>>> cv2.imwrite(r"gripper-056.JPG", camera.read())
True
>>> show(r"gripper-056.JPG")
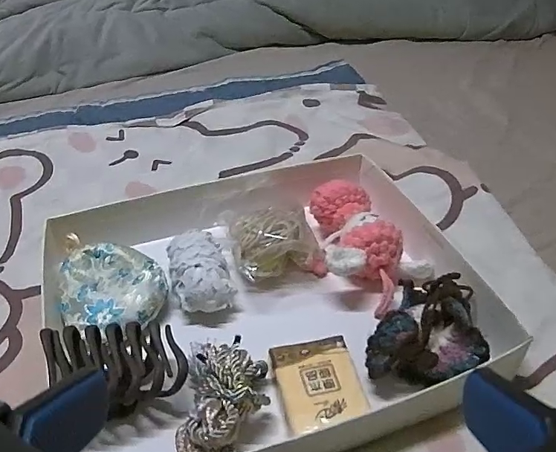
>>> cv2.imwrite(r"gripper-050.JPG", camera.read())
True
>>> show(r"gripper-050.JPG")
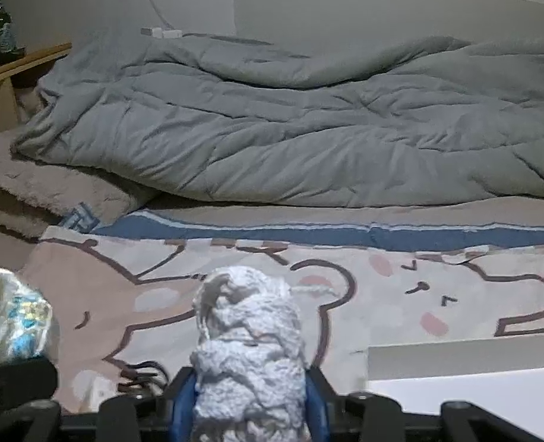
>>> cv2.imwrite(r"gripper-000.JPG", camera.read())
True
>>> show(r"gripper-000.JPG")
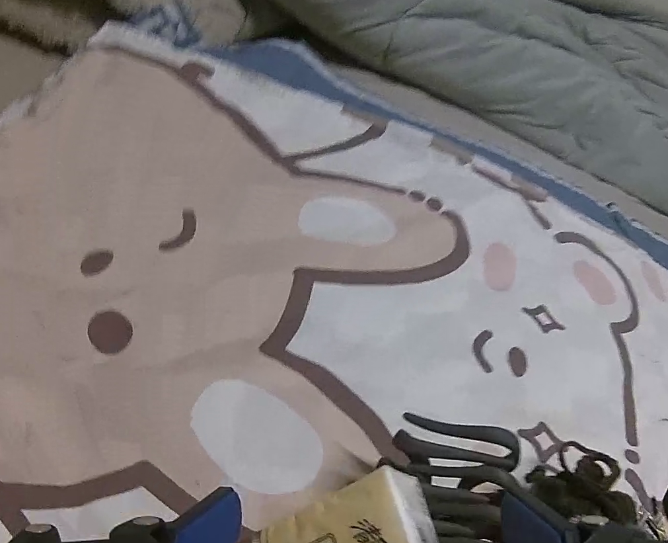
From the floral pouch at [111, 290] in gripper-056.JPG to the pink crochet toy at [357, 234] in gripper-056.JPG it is 202 mm.
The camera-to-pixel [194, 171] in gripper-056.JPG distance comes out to 615 mm.
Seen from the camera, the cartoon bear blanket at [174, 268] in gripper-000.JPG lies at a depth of 275 mm.
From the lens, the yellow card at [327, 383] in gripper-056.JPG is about 356 mm away.
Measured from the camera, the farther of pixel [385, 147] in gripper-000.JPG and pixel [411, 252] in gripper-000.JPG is pixel [385, 147] in gripper-000.JPG.
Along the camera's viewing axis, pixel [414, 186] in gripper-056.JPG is 558 mm out.
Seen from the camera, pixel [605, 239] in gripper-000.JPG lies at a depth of 433 mm.
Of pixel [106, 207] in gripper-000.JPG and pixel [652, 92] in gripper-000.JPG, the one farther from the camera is pixel [652, 92] in gripper-000.JPG.
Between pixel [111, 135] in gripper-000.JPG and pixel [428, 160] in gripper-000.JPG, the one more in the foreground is pixel [111, 135] in gripper-000.JPG.
